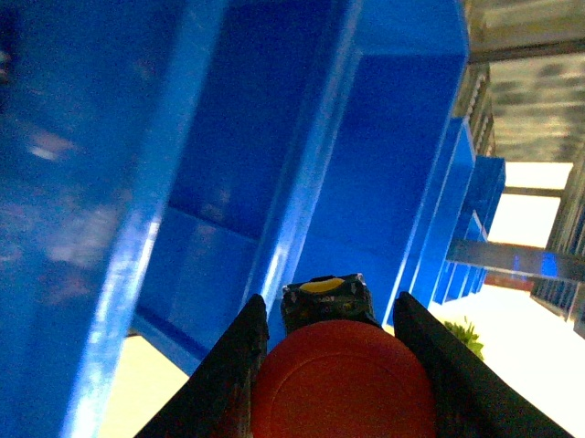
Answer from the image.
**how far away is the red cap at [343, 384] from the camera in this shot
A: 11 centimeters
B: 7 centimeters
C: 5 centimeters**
B

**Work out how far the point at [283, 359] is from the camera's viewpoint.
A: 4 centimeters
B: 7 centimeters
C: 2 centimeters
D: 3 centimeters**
B

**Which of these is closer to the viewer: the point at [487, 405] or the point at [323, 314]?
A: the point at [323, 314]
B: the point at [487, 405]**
B

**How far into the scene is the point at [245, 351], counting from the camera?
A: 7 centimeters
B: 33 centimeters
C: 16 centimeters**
A

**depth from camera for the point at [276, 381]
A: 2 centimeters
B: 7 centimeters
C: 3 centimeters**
B

